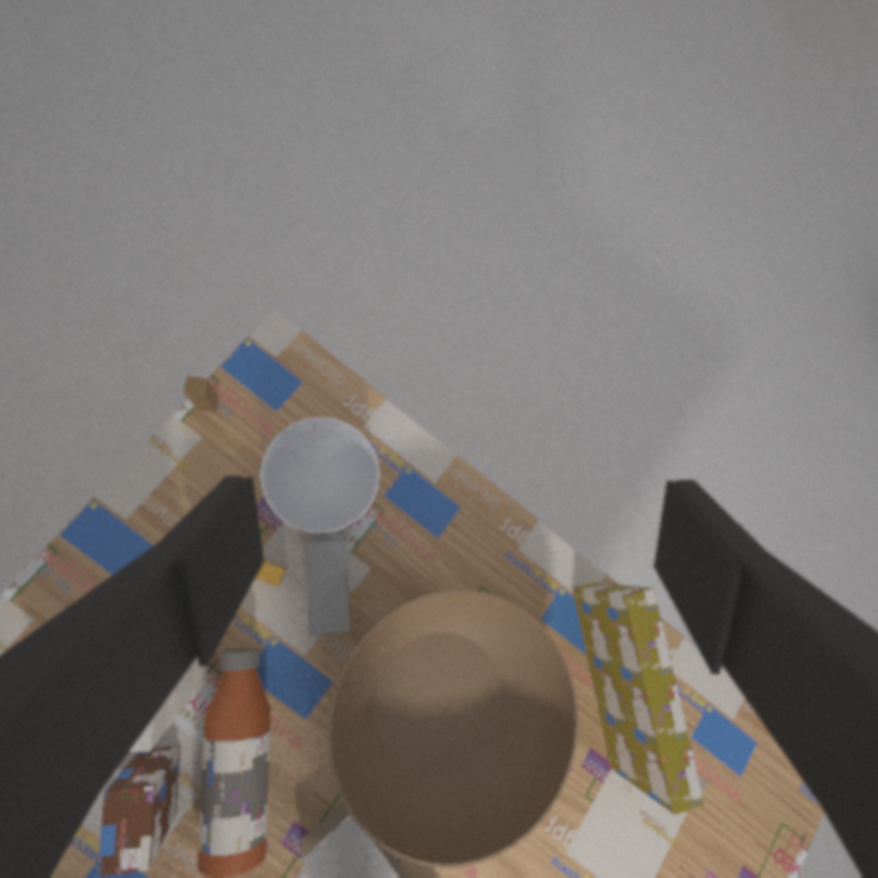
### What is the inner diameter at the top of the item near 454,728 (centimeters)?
20.0

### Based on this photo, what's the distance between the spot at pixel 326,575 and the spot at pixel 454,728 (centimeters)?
18.5

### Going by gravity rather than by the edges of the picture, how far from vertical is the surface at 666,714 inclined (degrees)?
90

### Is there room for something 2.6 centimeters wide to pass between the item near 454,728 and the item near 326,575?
no

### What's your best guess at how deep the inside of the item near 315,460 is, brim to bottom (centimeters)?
4.0

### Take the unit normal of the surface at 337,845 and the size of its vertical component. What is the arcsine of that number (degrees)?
90

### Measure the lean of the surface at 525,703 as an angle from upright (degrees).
45

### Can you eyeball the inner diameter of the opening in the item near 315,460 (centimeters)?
9.8

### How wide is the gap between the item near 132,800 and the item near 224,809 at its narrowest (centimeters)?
2.1

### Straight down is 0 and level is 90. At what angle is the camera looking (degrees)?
16

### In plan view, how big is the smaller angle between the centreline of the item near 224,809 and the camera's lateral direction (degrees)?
89

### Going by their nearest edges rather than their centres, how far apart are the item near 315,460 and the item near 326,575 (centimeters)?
0.7

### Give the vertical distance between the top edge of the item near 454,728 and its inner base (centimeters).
6.9

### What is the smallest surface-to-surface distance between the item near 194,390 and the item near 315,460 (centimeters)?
6.3

